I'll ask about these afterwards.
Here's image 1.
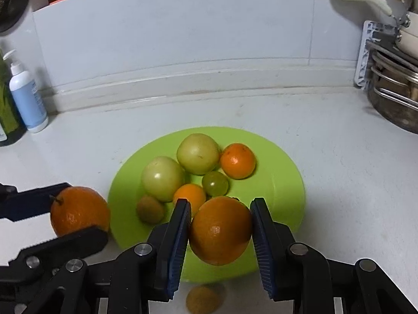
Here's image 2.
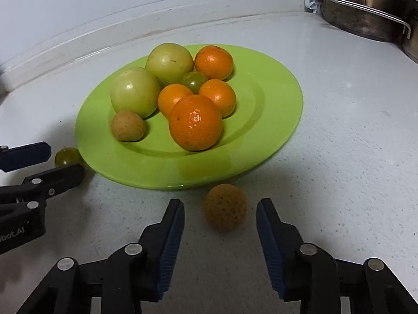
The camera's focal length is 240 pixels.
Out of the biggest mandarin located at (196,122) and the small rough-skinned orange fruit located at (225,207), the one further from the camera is the biggest mandarin.
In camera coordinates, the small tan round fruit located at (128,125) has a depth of 176 millimeters.
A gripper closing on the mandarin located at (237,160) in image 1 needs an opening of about 39 millimeters.
